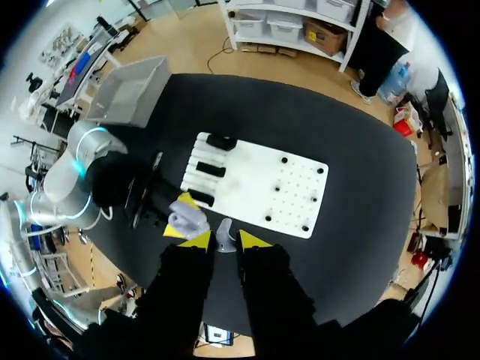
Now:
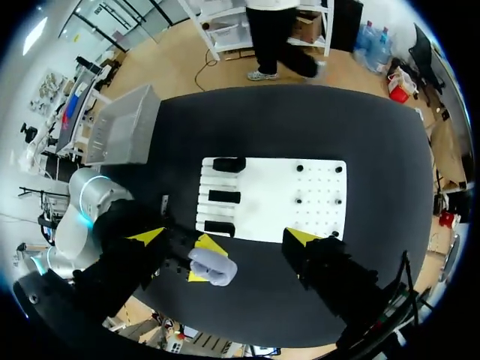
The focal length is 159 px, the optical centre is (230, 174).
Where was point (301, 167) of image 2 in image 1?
[285, 160]
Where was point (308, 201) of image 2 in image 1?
[286, 192]
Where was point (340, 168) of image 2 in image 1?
[321, 170]
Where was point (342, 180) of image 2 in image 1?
[321, 181]
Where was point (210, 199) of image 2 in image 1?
[197, 169]
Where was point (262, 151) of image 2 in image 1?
[254, 137]
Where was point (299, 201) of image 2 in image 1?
[277, 189]
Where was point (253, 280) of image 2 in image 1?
[220, 256]
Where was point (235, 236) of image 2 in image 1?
[213, 208]
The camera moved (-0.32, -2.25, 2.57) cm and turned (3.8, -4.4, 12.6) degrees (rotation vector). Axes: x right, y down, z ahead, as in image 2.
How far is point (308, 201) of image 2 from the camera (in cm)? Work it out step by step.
Match in image 1: (286, 192)
Lens distortion: too large to triangulate
Estimated depth ≈ 26.1 cm
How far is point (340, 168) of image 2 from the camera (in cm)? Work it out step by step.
Match in image 1: (321, 170)
Lens distortion: too large to triangulate
Estimated depth ≈ 24.0 cm
